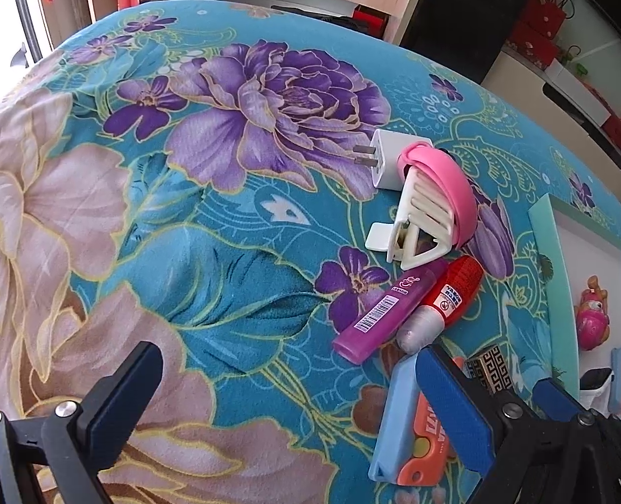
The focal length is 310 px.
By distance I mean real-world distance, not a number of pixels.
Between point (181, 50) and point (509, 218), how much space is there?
350 millimetres

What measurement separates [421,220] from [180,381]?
0.136 meters

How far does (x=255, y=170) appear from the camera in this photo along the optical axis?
0.187 metres

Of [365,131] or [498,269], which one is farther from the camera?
[365,131]

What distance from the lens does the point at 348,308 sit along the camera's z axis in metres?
0.158

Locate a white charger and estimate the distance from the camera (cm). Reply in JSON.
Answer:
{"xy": [390, 155], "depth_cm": 18.8}

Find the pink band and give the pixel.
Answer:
(440, 182)

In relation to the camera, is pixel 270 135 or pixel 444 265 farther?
pixel 270 135

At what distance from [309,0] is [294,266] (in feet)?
5.208

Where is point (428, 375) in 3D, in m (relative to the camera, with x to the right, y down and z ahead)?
(0.045, 0.046, 0.102)

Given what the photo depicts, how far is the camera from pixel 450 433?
79mm

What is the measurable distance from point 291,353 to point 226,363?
3.1 centimetres

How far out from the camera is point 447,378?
8.8 cm

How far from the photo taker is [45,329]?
11.3cm

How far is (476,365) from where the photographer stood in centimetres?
15.0

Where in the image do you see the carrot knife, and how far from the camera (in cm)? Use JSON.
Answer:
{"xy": [401, 426], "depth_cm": 12.2}

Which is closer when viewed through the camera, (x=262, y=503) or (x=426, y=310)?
(x=262, y=503)

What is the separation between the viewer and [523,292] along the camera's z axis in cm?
19.5

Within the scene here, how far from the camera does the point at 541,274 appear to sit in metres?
0.210

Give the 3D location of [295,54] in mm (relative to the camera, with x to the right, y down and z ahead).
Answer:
(-12, -202, 265)
